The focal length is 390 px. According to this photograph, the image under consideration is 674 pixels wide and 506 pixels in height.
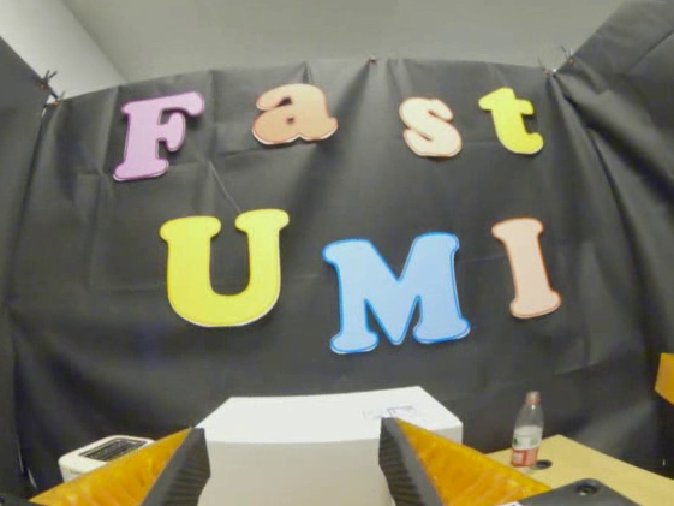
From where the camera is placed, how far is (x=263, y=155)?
1.100m

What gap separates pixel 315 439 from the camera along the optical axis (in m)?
0.517

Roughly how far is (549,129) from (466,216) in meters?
0.612

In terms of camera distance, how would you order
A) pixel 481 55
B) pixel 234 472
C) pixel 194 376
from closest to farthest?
pixel 234 472 → pixel 194 376 → pixel 481 55

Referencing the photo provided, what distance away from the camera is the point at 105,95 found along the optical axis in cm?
114.4

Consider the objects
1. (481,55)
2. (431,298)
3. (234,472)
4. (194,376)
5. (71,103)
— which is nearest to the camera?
(234,472)

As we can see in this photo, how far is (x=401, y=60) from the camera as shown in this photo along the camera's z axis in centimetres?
126.5

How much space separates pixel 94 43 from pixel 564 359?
340.5cm

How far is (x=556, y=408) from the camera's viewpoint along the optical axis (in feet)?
2.986

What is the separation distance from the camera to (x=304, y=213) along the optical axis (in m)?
1.046

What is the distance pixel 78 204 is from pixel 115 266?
0.285 metres

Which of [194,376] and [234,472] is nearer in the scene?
[234,472]

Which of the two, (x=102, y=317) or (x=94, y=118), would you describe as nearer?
(x=102, y=317)

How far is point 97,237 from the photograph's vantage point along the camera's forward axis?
37.86 inches

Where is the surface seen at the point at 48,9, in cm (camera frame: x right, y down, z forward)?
(-170.8, -176.9, 139.5)

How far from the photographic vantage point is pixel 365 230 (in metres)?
1.042

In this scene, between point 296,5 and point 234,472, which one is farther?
point 296,5

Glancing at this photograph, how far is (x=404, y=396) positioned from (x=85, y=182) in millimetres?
1147

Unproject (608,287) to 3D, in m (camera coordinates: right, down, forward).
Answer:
(0.896, 0.124, 1.023)

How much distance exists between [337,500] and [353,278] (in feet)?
2.035

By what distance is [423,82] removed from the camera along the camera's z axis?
123.6 cm

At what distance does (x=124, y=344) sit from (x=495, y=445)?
1.057 meters

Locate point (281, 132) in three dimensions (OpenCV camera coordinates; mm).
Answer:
(-164, -424, 1130)
